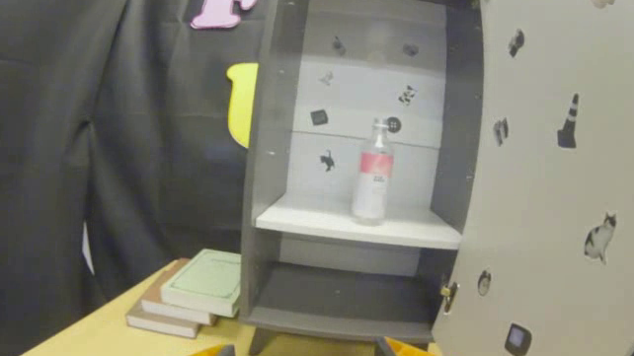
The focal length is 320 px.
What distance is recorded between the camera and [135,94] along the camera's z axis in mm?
257

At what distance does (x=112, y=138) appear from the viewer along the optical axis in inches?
10.23

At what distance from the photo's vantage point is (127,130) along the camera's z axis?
0.26 meters

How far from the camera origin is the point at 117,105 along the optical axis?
0.841ft

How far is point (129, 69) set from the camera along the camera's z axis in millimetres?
253

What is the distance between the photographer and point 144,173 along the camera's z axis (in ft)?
0.86

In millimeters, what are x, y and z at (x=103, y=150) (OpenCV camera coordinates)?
(-211, -34, 260)

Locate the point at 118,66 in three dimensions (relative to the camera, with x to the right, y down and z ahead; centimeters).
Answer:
(-19.4, -12.9, 25.0)

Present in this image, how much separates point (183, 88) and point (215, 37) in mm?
62

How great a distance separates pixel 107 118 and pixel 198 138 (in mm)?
107

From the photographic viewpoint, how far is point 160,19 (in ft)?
0.82

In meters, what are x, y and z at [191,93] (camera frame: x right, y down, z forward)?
(-0.112, -0.087, 0.257)

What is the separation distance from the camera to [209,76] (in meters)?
0.26

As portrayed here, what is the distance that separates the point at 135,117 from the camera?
0.26 meters
